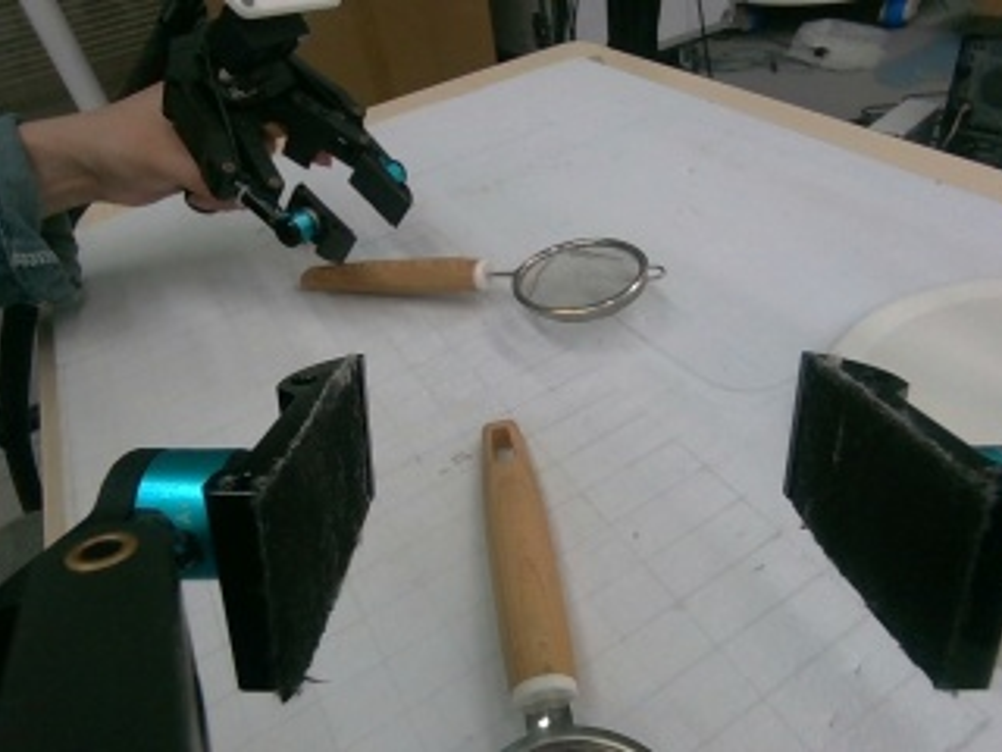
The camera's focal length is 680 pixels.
[INFO] the handle at pixel column 537, row 650 real width: 2.2 cm
[INFO] the handle at pixel column 537, row 650-the small strainer at pixel column 587, row 274 closer to camera: the handle
